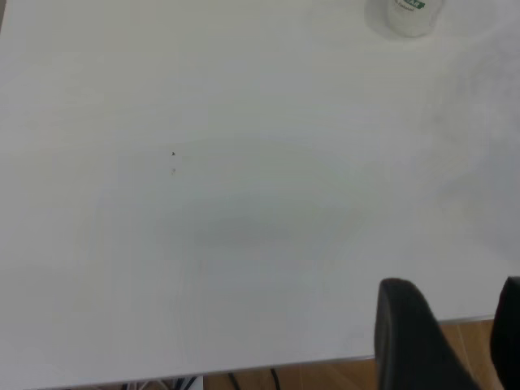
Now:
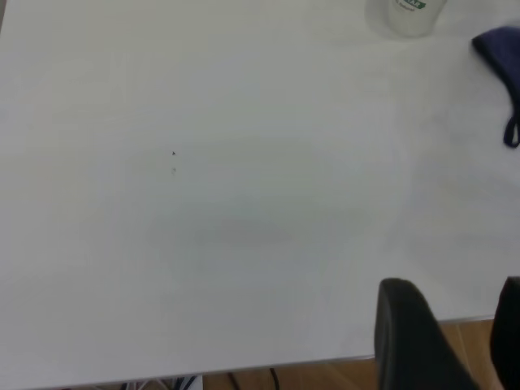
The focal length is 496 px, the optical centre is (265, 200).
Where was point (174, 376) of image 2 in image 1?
[174, 377]
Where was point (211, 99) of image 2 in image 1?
[211, 100]
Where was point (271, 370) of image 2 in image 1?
[272, 370]
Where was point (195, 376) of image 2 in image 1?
[195, 377]
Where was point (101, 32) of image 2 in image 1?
[102, 33]
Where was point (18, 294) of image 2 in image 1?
[18, 295]
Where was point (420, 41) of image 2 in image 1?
[420, 41]
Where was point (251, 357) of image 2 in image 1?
[251, 357]
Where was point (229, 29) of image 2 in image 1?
[229, 30]
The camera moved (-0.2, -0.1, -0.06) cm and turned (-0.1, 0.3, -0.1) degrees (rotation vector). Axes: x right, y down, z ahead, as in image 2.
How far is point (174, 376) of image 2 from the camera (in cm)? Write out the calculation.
Same point in image 1: (174, 377)
Lens distortion: small
Corrected for the turn = (174, 377) rotated by (0.1, -0.3, 0.1) degrees = (171, 376)
Shift in x = 171 - 174 = -3 px, too small to triangulate
Depth ~ 45.8 cm
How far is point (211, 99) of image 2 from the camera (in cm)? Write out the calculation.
Same point in image 1: (211, 100)
Lens distortion: small
Corrected for the turn = (211, 100) rotated by (0.1, -0.3, 0.1) degrees = (209, 99)
Shift in x = 209 - 211 = -2 px, too small to triangulate
Depth ~ 58.7 cm
